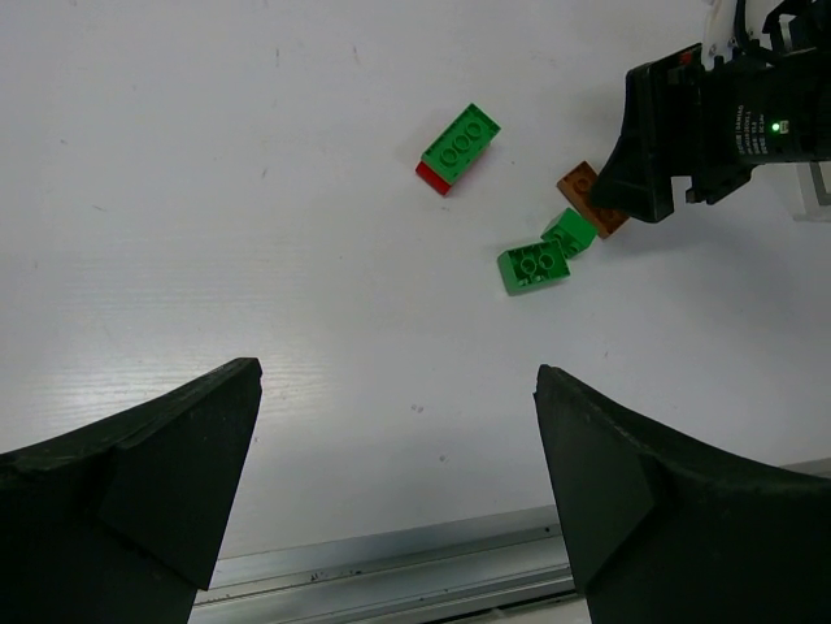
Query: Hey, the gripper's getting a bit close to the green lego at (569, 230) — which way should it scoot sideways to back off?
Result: left
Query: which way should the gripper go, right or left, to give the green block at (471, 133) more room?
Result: left
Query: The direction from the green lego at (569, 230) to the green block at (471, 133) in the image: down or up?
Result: up
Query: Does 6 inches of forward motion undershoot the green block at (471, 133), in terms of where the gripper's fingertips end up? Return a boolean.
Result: true
